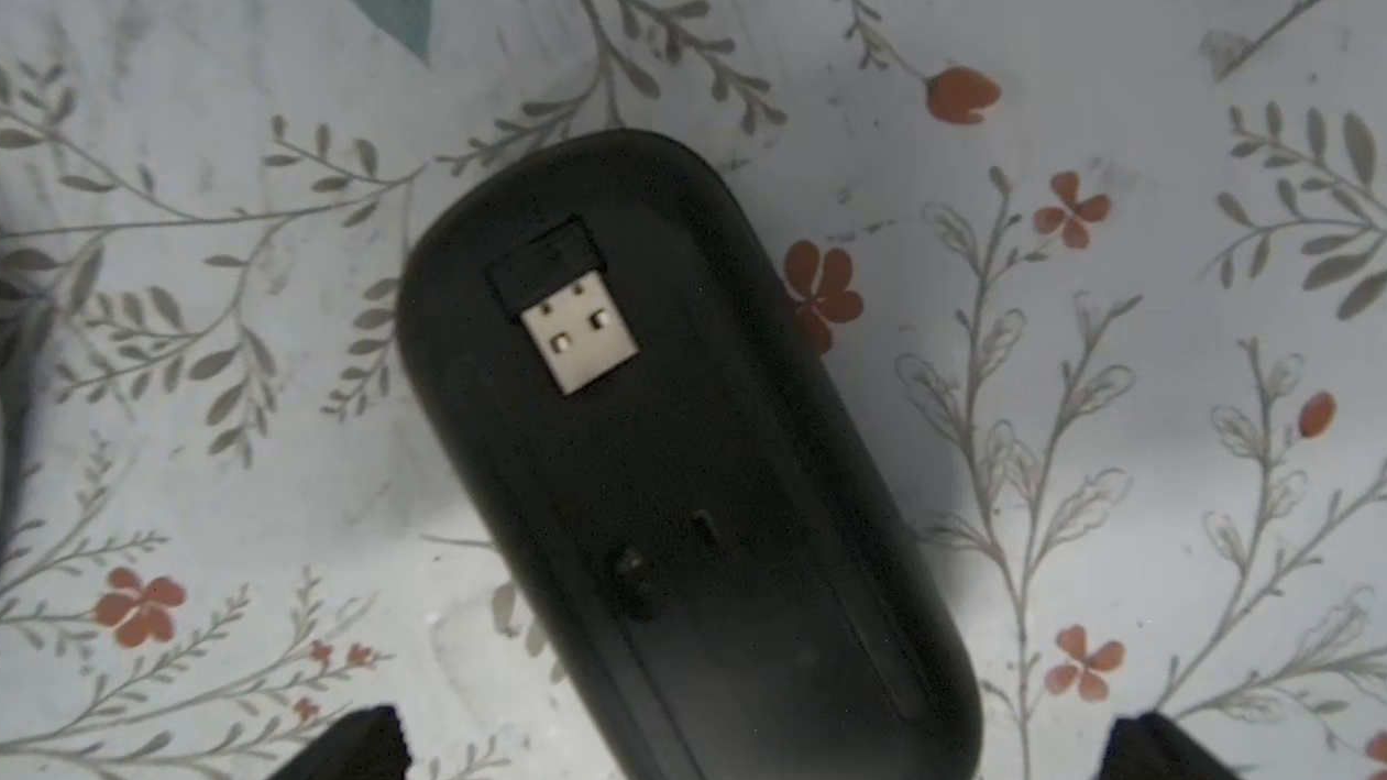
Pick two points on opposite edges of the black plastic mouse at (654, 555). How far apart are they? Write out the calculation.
Physical span ≈ 5.2 cm
Opposite edges: (539, 615), (864, 446)
Span in pixels = √((864 - 539)² + (615 - 446)²) = 366 px
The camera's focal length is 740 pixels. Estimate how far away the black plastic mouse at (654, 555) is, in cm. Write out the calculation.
Depth = focal length × physical span / span in pixels = 740 × 5.2 / 366 = 10.5 cm
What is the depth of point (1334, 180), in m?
0.128
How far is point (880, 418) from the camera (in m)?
0.130
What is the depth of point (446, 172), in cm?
12.5
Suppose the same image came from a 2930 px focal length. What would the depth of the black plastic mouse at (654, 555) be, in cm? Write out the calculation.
Depth = focal length × physical span / span in pixels = 2930 × 5.2 / 366 = 41.6 cm
